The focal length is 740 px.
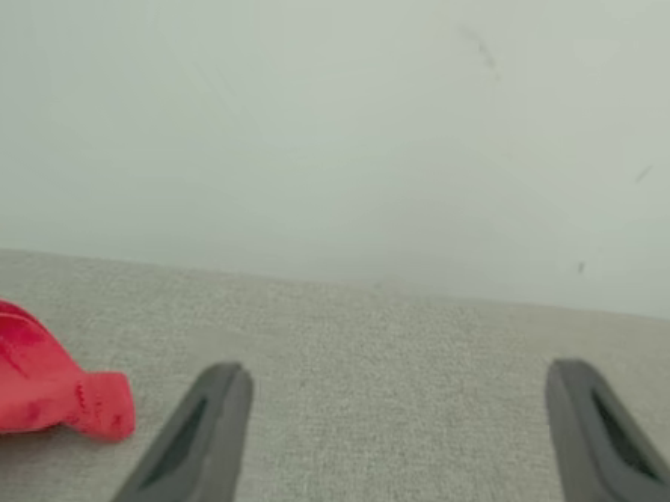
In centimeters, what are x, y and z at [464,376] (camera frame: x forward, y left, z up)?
(30.6, -5.4, -5.3)

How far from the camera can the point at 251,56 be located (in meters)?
0.573

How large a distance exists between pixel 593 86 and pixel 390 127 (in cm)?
16.1

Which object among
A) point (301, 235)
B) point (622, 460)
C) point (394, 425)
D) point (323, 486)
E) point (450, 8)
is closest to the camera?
point (622, 460)

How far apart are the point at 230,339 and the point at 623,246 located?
446mm

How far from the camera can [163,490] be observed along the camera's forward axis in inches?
3.14

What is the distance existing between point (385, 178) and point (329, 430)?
37.5 centimetres

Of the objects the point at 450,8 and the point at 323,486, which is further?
the point at 450,8

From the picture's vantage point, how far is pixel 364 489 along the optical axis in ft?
0.776

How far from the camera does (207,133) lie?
0.597 m

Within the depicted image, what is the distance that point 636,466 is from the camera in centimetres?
8.3

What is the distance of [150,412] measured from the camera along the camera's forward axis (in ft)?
0.861

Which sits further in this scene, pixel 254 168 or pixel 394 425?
pixel 254 168

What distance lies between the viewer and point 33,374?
26.7 cm

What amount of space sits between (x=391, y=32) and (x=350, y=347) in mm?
319

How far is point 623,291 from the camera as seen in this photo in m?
0.663

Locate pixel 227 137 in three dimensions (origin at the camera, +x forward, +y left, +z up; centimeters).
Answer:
(60.0, 8.3, 8.7)

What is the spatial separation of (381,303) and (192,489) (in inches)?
11.57

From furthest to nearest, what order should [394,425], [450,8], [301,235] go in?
[301,235] → [450,8] → [394,425]

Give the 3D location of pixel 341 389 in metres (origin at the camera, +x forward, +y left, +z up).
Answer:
(0.288, -0.003, -0.055)

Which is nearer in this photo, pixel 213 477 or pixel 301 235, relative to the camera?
pixel 213 477

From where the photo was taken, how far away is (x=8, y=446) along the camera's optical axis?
240 mm

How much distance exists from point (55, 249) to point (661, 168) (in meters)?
0.511
